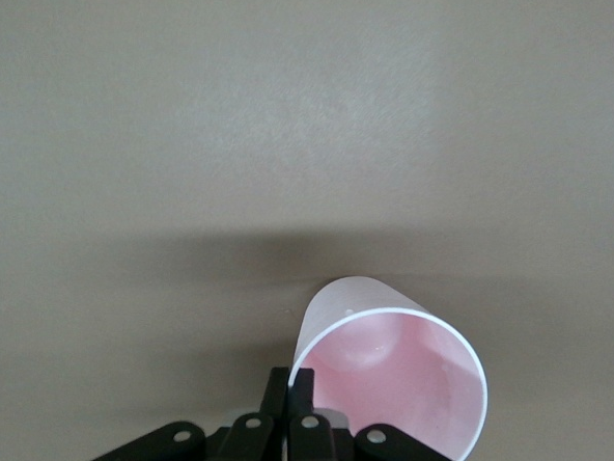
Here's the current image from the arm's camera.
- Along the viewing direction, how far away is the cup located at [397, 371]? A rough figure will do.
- 21 cm.
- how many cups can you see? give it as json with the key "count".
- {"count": 1}
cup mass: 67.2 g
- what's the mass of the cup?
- the cup's mass is 67.2 g.
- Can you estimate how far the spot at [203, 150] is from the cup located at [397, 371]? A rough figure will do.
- 16 cm.
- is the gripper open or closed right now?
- the gripper looks closed, with its fingers close together.
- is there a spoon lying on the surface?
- no, there isn't one
